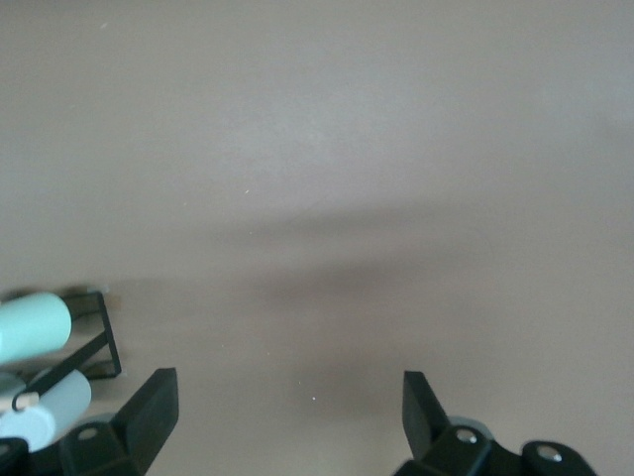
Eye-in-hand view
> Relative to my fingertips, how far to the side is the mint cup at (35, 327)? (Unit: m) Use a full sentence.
The lateral move that lines the hand up with the mint cup at (35, 327) is 0.311 metres to the left.
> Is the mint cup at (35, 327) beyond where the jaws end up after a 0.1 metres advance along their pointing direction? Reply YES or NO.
YES
